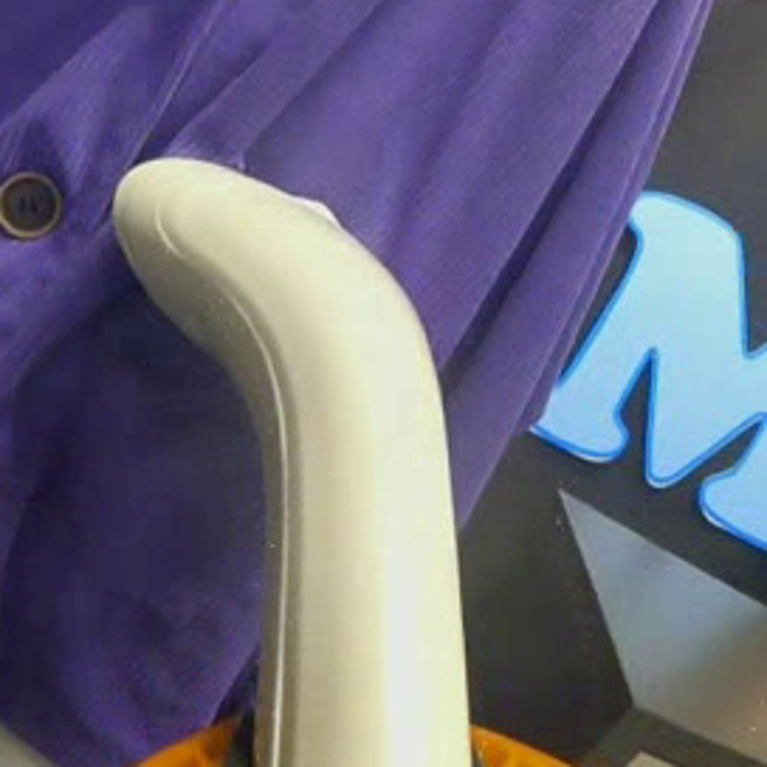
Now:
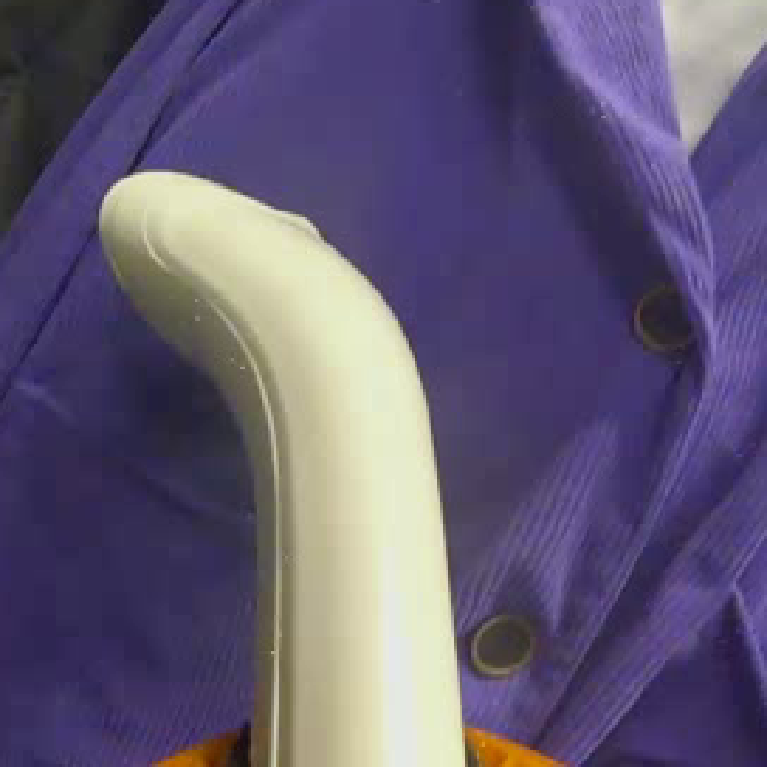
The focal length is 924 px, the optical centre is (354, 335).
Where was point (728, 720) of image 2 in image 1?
hidden
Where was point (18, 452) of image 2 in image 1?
out of view
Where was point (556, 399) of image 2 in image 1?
[104, 3]
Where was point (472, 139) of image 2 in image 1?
out of view
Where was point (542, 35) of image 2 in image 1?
out of view
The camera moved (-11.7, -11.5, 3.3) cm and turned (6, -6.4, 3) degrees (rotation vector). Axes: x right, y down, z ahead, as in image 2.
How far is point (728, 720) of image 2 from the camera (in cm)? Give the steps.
Same point in image 1: hidden, so can't triangulate
Depth ≈ 23.6 cm
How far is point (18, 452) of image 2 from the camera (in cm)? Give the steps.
Same point in image 1: out of view, so can't triangulate
Depth ≈ 29.3 cm
